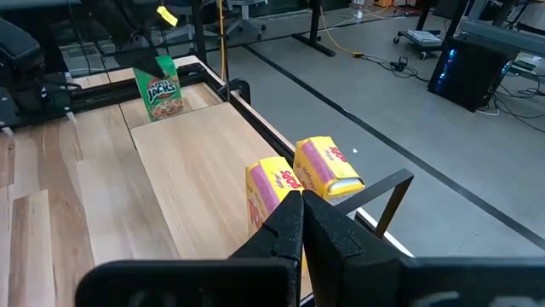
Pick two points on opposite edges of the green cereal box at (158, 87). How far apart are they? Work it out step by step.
Physical span ≈ 7.8 cm
Edges: (140, 94), (178, 81)
Apparent span = sqrt((178 - 140)^2 + (94 - 81)^2) = 40 px
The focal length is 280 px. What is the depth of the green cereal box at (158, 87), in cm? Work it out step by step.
Distance from the camera = focal length * physical span / apparent span = 280 * 7.8 / 40 = 54.6 cm
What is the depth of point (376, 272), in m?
0.044
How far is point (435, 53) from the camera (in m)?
3.501
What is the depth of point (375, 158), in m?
1.916
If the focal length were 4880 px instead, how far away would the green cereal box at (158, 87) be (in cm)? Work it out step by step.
Distance from the camera = focal length * physical span / apparent span = 4880 * 7.8 / 40 = 951.6 cm
